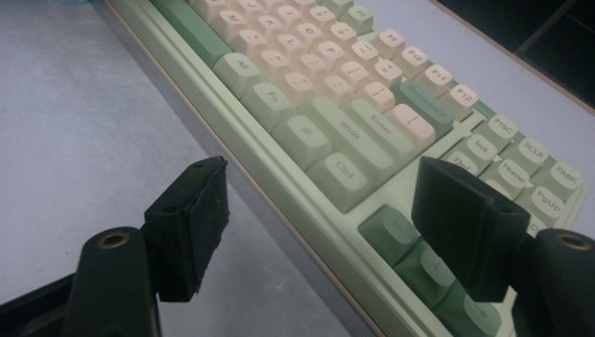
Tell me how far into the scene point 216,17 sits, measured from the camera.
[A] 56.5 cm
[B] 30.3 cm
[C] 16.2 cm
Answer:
C
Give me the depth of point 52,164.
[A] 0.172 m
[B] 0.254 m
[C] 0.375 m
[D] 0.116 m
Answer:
D
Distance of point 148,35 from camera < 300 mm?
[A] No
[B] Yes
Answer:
B
